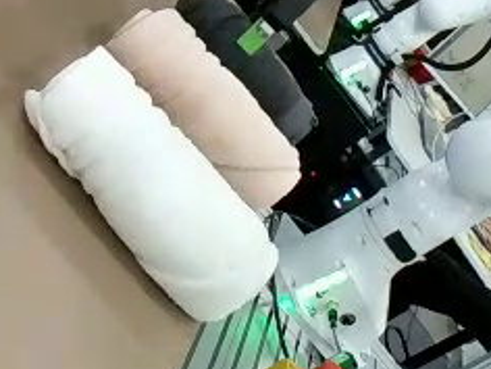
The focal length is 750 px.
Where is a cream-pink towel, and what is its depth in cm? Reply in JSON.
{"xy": [204, 101], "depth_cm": 66.6}
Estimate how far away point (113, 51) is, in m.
0.665
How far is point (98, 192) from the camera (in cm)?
51.0
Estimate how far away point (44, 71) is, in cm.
56.6
